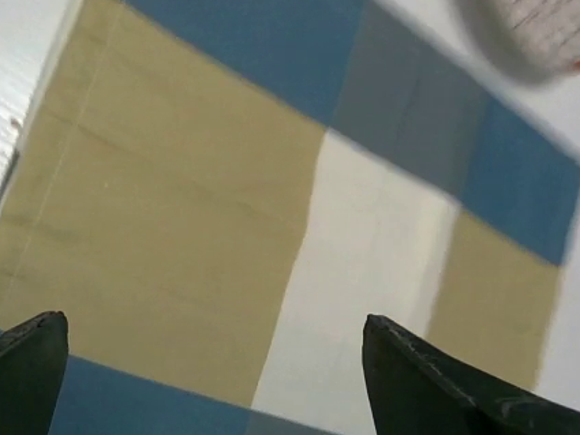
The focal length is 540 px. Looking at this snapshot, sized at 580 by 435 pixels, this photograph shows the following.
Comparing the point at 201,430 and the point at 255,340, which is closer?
the point at 201,430

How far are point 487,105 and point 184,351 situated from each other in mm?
345

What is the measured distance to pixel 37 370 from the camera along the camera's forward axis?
0.119m

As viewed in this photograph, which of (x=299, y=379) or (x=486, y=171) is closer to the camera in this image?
(x=299, y=379)

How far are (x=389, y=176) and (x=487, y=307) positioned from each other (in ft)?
0.521

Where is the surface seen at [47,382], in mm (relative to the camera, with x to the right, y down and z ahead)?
(-61, 41, 126)

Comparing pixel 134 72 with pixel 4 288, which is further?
pixel 134 72

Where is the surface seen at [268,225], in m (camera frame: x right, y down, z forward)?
(-0.015, 0.006, 0.357)

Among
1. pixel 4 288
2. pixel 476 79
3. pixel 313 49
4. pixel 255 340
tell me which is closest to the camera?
pixel 4 288

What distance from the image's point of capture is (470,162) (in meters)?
0.478

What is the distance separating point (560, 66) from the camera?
52.7 centimetres

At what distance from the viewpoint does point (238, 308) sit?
1.117 feet

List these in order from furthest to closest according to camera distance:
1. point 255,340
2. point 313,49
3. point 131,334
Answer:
point 313,49, point 255,340, point 131,334

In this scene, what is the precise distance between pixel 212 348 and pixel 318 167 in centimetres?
14.6

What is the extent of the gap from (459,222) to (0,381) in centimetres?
41.8

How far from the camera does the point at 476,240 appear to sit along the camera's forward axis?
47.9 cm

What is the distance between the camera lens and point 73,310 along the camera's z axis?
11.14 inches

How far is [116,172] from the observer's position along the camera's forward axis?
0.302m

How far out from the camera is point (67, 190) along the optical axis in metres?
0.286

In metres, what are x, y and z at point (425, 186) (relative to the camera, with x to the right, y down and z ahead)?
(0.106, -0.024, 0.444)

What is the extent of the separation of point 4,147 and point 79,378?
0.431 feet

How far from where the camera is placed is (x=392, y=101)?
1.412 feet

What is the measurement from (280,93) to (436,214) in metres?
0.168
